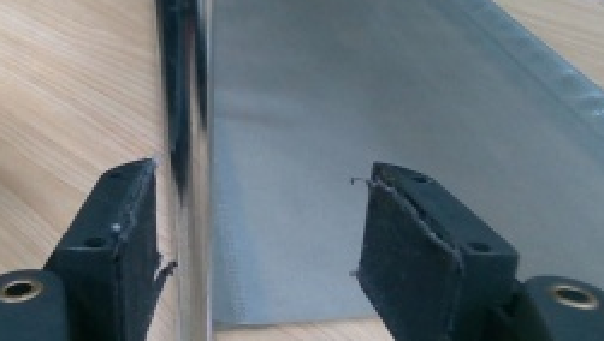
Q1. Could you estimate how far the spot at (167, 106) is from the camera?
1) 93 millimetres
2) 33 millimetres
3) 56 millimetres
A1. 1

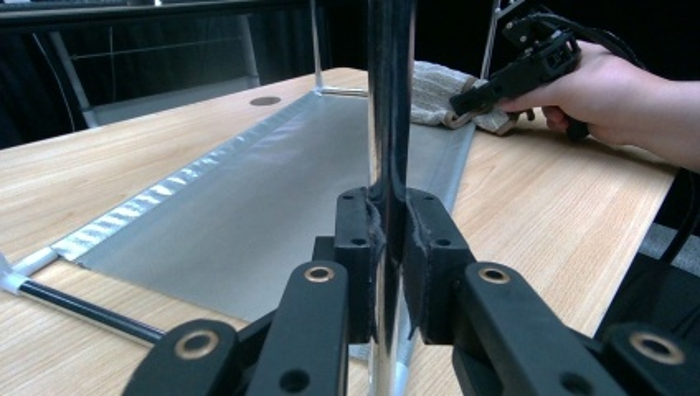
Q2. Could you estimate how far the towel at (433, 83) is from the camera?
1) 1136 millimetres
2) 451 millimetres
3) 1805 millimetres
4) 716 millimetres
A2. 2

